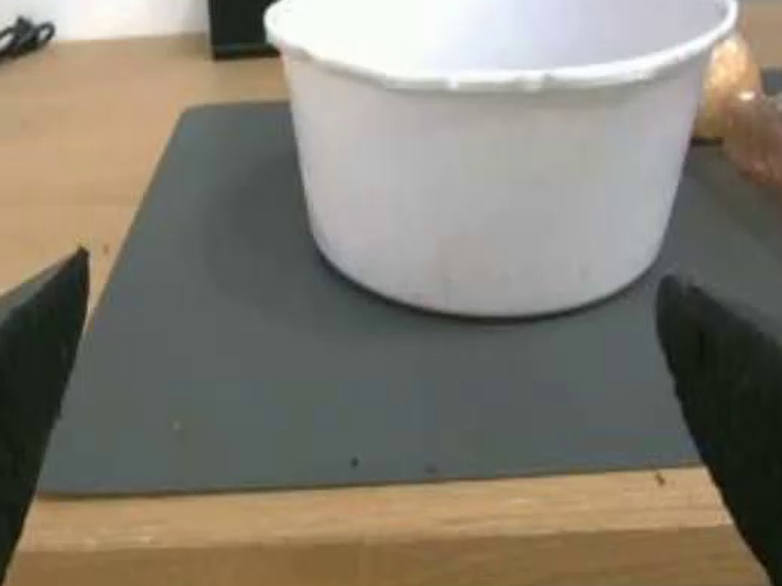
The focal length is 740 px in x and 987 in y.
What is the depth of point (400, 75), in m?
0.28
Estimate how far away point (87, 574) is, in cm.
26.0
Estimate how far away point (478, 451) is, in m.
0.27
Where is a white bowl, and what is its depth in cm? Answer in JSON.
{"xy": [493, 110], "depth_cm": 28.6}
